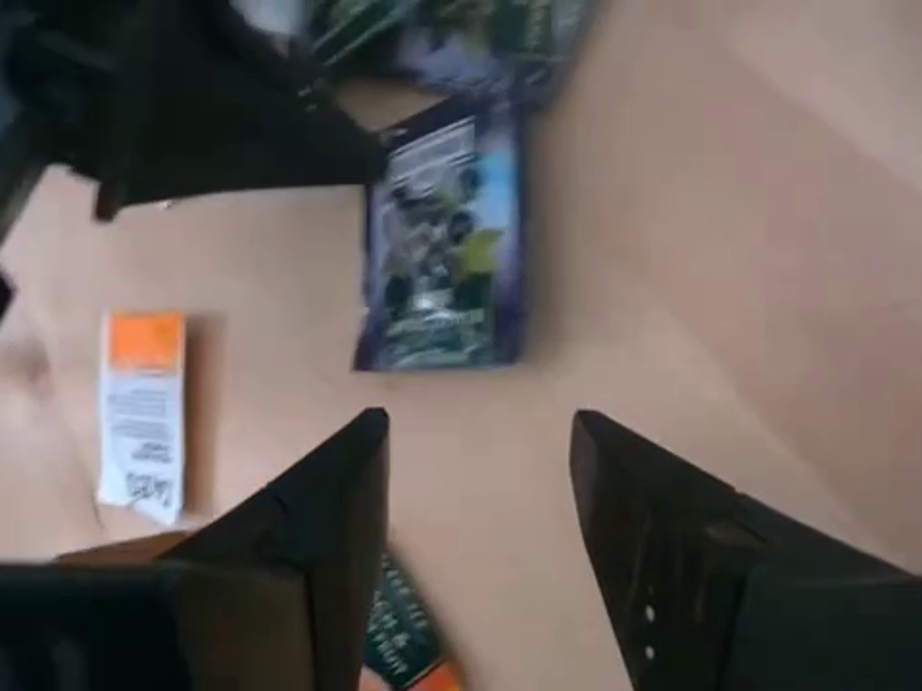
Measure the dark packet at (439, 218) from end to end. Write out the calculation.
True size: about 7.4 cm
Edge pixels: (439, 104), (439, 367)
Apparent size = 367 - 104 = 263 px
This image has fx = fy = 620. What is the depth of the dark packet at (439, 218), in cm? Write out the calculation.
Depth = focal length * true size / apparent size = 620 * 7.4 / 263 = 17.4 cm
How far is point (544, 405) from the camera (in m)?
0.155
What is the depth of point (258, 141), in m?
0.169
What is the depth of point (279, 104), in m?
0.165
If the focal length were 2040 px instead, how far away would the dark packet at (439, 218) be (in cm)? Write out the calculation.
Depth = focal length * true size / apparent size = 2040 * 7.4 / 263 = 57.4 cm
